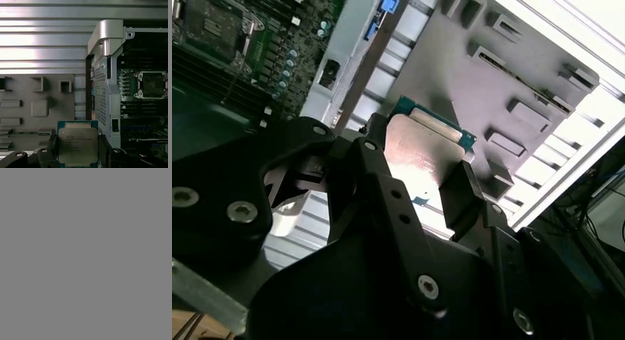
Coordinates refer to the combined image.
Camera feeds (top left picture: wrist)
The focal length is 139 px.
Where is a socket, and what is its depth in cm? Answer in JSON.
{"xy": [151, 84], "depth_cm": 37.1}
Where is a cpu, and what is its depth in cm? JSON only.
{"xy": [77, 145], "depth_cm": 14.8}
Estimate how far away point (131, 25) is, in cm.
22.1
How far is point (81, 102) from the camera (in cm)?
38.5
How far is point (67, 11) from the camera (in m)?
0.387
